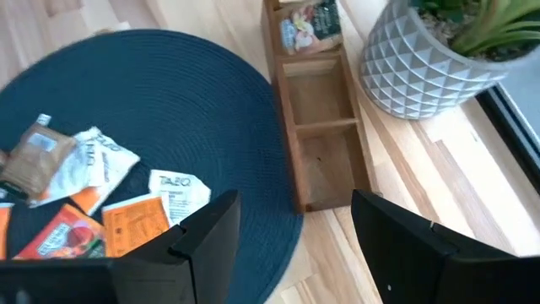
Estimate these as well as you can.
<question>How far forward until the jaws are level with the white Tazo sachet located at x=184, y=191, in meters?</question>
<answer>~0.160m</answer>
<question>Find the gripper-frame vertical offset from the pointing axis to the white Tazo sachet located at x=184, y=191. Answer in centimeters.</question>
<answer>8.5cm down</answer>
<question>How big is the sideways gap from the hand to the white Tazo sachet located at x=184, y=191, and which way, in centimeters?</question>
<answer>10.7cm left</answer>
